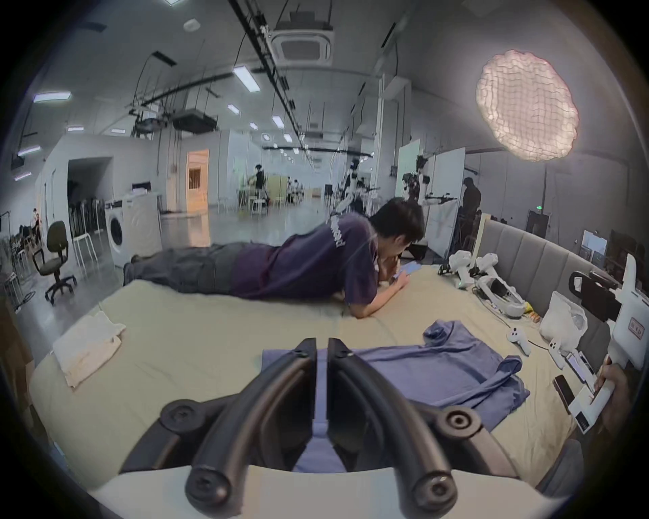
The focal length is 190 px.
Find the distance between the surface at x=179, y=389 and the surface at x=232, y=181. approximately 23.5 ft
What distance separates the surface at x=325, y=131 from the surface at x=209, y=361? approximately 26.2 ft
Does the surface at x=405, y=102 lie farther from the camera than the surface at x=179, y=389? yes
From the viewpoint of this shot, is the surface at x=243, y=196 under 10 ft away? no
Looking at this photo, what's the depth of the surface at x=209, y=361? approximately 1.2 ft
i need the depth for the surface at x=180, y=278 approximately 1.9 ft
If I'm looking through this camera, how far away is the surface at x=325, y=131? approximately 20.9 ft
